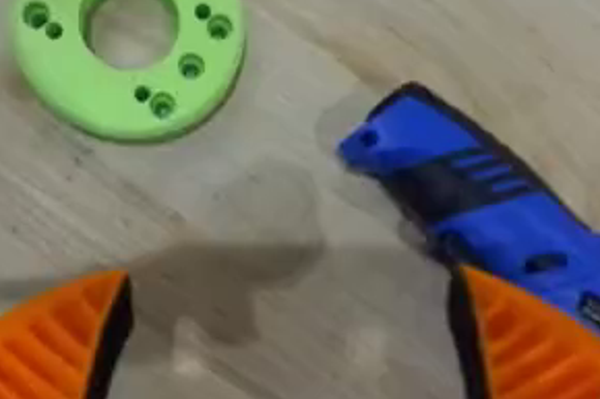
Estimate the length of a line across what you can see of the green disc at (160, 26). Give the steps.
True size ≈ 8.8 cm
Opposite edges: (11, 26), (245, 26)
Apparent size = 245 - 11 = 234 px
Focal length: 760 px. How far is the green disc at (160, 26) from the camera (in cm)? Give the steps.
Depth = focal length * true size / apparent size = 760 * 8.8 / 234 = 28.6 cm
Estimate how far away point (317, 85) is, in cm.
31.9
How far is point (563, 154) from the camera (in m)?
0.334
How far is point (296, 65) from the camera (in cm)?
31.8
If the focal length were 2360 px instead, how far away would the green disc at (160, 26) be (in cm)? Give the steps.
Depth = focal length * true size / apparent size = 2360 * 8.8 / 234 = 88.8 cm
